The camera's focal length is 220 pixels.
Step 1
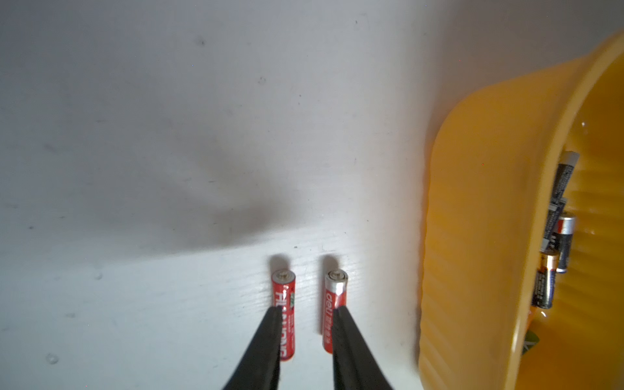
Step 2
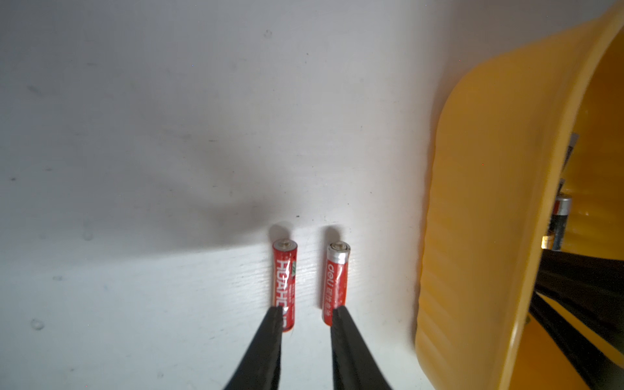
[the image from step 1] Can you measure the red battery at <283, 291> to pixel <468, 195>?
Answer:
10 centimetres.
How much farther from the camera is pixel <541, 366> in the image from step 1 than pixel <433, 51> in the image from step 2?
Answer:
7 centimetres.
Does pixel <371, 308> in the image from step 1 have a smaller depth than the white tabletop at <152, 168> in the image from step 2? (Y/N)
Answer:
N.
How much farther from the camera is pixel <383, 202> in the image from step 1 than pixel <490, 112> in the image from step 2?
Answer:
4 centimetres.
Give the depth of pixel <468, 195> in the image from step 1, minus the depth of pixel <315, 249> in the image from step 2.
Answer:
-2 centimetres.
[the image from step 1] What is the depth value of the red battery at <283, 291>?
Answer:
11 centimetres.
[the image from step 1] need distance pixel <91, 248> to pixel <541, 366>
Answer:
33 centimetres.
